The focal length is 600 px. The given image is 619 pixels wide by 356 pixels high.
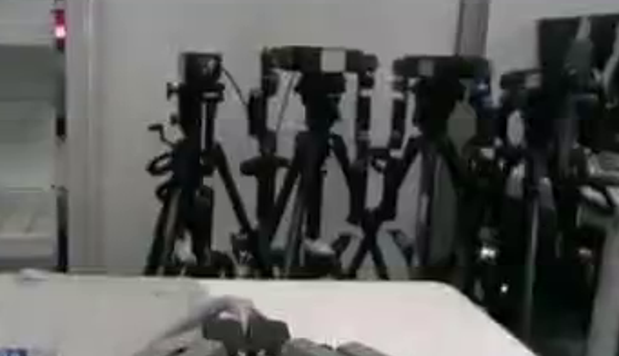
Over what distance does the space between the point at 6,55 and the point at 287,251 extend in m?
0.750

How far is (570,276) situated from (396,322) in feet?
2.872

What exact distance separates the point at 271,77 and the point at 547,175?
0.645 meters

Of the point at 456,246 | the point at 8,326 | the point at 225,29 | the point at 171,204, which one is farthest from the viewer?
the point at 225,29

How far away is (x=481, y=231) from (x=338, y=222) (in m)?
0.316

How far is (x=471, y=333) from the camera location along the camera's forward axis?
593mm

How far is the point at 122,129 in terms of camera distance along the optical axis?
1.551m

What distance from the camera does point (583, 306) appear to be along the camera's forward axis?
1.414m

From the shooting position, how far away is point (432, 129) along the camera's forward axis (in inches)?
53.52

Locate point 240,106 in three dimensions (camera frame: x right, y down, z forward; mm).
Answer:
(-193, -194, 1643)

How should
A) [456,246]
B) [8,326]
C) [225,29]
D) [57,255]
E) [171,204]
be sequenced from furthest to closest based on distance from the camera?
[225,29]
[456,246]
[171,204]
[57,255]
[8,326]

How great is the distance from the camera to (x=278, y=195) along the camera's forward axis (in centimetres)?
126.9

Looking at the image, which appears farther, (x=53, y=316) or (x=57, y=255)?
(x=57, y=255)

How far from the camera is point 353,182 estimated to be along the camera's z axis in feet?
4.496

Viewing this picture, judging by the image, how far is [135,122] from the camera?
156.2 cm

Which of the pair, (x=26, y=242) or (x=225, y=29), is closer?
(x=26, y=242)

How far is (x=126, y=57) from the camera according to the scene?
1.535 metres

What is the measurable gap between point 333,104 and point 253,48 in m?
0.498

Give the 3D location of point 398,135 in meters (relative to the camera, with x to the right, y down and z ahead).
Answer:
(0.208, -0.101, 1.498)

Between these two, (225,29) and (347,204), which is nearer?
(347,204)

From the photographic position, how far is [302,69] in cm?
124.0

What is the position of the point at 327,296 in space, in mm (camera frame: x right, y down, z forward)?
(18, 129, 657)

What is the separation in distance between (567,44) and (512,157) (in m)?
0.540
